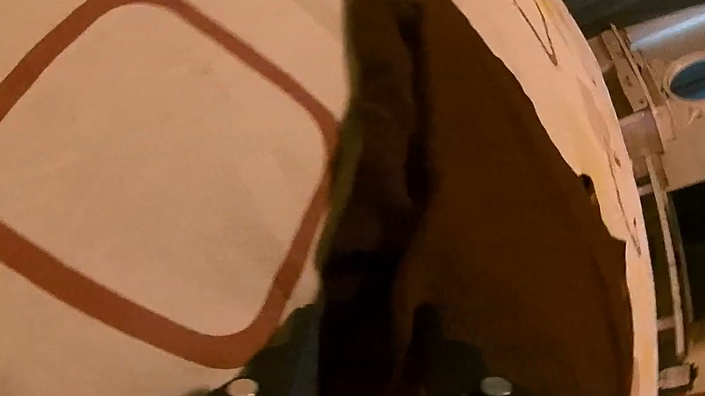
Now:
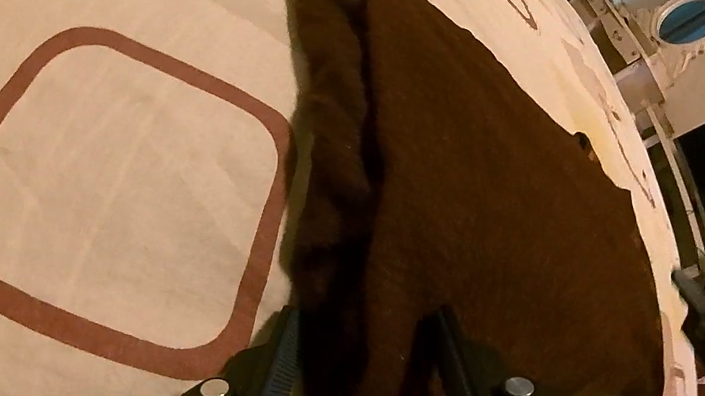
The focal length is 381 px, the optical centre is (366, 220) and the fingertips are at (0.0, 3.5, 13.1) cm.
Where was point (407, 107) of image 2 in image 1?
[453, 130]
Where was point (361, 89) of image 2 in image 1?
[411, 104]
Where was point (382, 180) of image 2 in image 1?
[426, 198]
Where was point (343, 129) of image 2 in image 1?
[394, 142]
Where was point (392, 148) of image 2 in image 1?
[439, 169]
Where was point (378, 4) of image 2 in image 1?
[433, 22]
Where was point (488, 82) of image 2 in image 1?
[516, 114]
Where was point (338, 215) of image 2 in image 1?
[379, 224]
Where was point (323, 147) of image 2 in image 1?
[373, 159]
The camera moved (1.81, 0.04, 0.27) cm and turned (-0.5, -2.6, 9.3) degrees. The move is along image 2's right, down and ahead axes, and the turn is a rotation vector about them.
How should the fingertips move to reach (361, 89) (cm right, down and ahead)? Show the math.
Same point in image 1: (411, 104)
Lens distortion: small
Corrected for the turn = (411, 104) rotated by (0.5, 2.6, -9.3) degrees = (409, 93)
Disparity in x = 409 − 361 = 48 px
Pixels from centre = 409 − 366 = 43 px
Depth = (focal length × move right − pixels from centre × move ahead) / disparity = (381 × 1.81 − 43 × 0.27) / 48 = (689.61 − 11.61) / 48 = 678 / 48 = 14.1 cm
Right of the camera ≈ -0.2 cm
Down from the camera ≈ -5.1 cm
Offset = (right, down, depth) − fingertips = (-0.2, -5.1, 14.1) − (0.0, 3.5, 13.1) = (-0.2, -8.6, 1.0) cm
Is that point where the fingertips would close? no
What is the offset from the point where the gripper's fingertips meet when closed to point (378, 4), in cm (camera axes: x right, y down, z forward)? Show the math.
Same point in image 1: (433, 22)
Lens distortion: too large to triangulate
Estimated depth ≈ 17.9 cm
Right of the camera ≈ 0.7 cm
Down from the camera ≈ -11.5 cm
Offset = (right, down, depth) − fingertips = (0.7, -11.5, 17.9) − (0.0, 3.5, 13.1) = (0.7, -15.0, 4.8) cm
Is that point where the fingertips would close? no
